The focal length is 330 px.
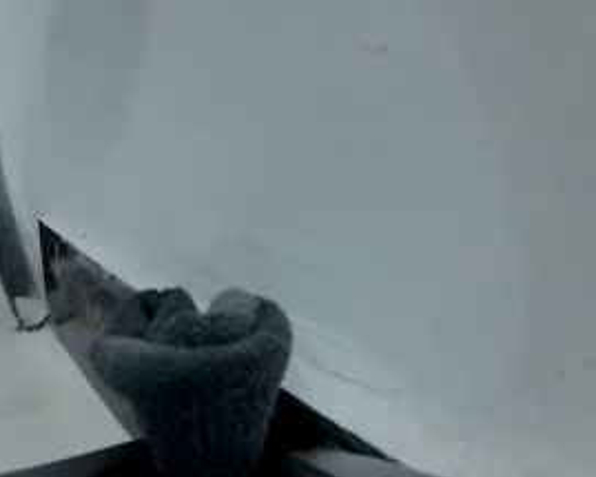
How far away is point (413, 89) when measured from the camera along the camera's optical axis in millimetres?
90

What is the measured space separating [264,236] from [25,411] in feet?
0.725

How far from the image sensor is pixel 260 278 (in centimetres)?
12.8

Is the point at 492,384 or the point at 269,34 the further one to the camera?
the point at 269,34

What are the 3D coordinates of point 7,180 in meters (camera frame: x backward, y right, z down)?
(-0.348, -0.393, -0.091)

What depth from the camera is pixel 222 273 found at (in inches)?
5.46

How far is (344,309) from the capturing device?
10.9 centimetres

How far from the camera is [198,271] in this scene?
0.481ft

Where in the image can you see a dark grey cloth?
(193, 373)

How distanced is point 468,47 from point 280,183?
71 millimetres

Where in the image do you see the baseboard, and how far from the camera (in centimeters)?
(58, 285), 23.8 centimeters

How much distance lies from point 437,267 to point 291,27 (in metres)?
0.089

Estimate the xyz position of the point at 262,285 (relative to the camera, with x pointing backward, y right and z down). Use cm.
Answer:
(-12.7, -1.3, 1.8)

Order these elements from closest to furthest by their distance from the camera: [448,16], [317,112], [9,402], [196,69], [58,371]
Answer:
[448,16] → [317,112] → [196,69] → [9,402] → [58,371]

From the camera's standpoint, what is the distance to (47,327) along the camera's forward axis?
0.267 m

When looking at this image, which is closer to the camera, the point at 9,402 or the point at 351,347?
the point at 351,347

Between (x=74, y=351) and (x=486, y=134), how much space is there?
0.299 m

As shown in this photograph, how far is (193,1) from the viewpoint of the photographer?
128 mm

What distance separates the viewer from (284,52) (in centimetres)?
11.0
